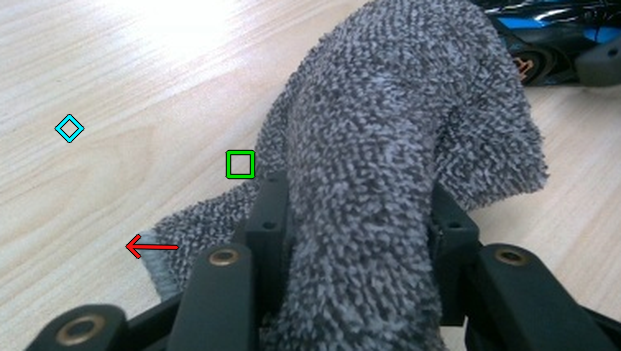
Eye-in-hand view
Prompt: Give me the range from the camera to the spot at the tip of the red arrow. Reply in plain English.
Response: About 12.6 centimeters.

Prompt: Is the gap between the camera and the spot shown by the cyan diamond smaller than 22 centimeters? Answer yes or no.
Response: Yes.

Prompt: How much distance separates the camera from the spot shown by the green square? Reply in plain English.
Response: The camera is 14.4 centimeters from the spot shown by the green square.

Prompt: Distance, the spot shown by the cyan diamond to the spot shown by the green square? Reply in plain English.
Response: Looks like 7.7 centimeters.

